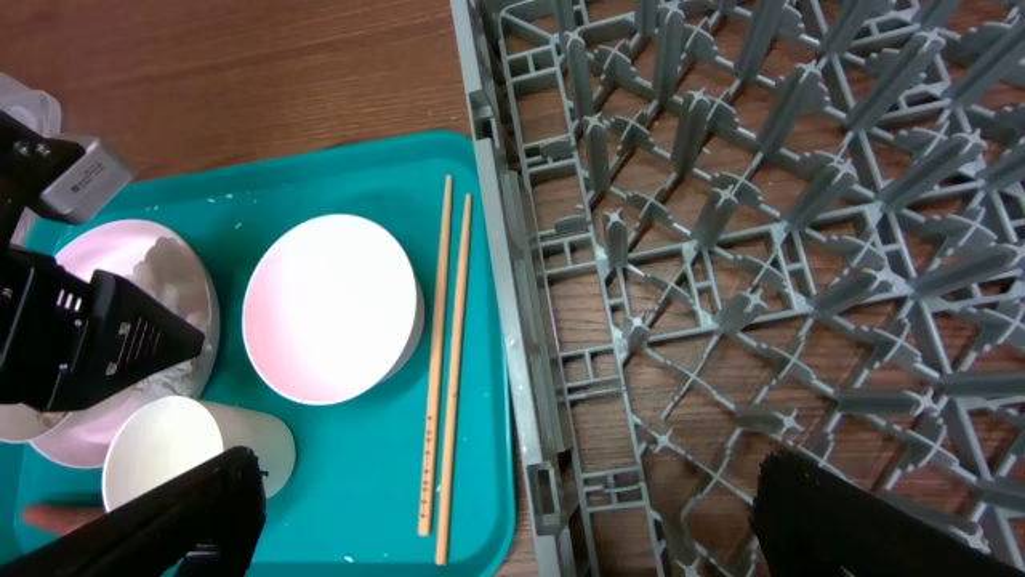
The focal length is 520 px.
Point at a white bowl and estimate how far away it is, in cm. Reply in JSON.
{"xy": [332, 306], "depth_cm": 36.3}
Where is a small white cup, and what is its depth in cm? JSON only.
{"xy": [180, 431], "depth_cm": 28.9}
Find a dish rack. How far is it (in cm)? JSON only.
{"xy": [753, 157], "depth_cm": 33.1}
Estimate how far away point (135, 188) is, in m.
0.428
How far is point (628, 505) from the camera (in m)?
0.291
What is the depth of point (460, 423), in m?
0.337
